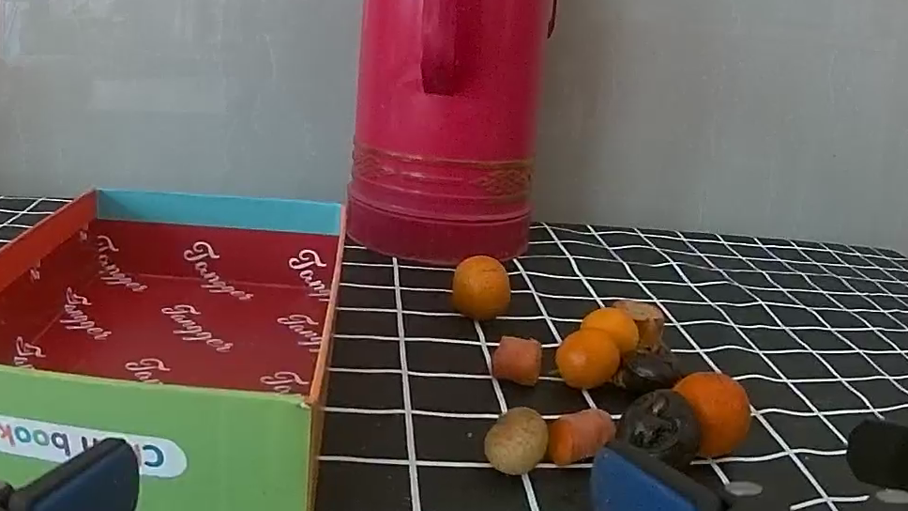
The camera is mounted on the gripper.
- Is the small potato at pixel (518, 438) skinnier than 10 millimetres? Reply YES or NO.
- NO
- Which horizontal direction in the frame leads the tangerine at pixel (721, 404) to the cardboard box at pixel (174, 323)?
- left
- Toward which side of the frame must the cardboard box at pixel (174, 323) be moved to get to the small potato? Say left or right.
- right
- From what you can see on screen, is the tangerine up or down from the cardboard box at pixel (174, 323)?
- down
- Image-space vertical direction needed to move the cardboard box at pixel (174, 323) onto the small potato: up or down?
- down
